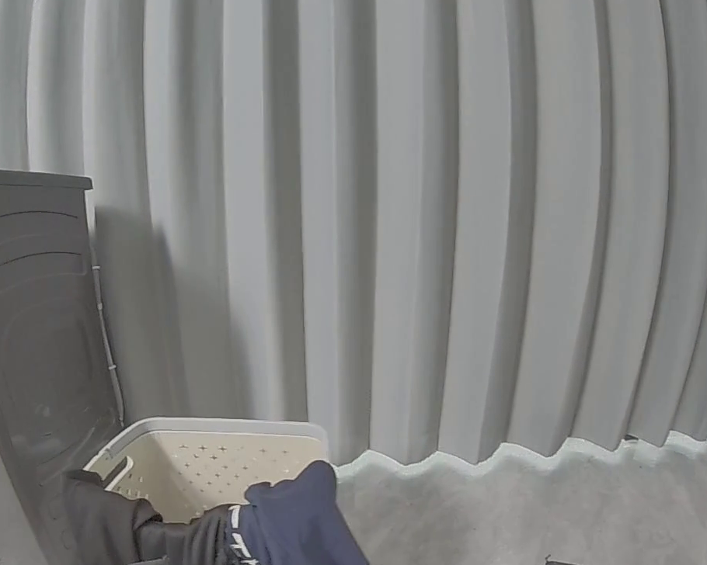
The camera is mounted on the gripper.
For the spot at x=225, y=216 versus the spot at x=63, y=203, closer to the camera is the spot at x=63, y=203.
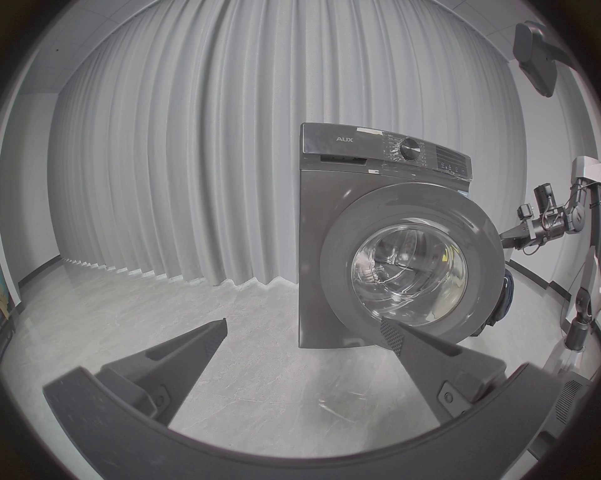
For the spot at x=173, y=254 versus the spot at x=345, y=190, closer to the camera is the spot at x=345, y=190.
